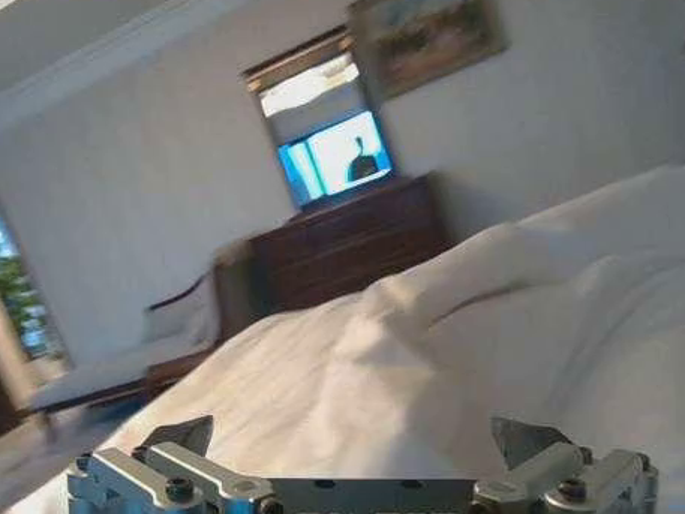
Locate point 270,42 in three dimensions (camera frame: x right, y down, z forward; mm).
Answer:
(-459, -1353, 3788)

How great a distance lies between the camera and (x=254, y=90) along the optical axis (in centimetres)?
381.5

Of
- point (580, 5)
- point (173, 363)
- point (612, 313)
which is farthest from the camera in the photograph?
point (580, 5)

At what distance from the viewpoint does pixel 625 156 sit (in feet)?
11.32

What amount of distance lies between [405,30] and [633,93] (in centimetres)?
134.4

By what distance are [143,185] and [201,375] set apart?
292.5 cm

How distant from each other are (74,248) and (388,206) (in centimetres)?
257.0

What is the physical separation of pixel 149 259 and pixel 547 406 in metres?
4.08

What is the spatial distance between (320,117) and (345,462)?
142.60 inches

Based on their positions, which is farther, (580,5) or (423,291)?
(580,5)

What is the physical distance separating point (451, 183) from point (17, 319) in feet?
11.99

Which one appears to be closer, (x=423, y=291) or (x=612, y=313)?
(x=423, y=291)

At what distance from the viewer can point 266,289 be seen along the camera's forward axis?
3.93 meters

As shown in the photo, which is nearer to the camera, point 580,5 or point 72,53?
point 580,5

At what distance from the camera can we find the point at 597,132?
345.9 cm

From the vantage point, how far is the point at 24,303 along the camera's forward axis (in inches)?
183.58

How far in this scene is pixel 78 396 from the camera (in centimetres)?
379.2

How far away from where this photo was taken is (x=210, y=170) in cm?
405.1

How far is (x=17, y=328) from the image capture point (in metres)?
4.79

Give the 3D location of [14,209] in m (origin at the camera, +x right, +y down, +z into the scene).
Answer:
(-2.548, -0.371, 4.490)

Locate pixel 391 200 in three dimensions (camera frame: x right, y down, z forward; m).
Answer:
(0.272, -0.313, 3.312)

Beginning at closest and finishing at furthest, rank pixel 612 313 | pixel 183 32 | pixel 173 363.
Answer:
1. pixel 612 313
2. pixel 173 363
3. pixel 183 32

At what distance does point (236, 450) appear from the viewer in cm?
94.6
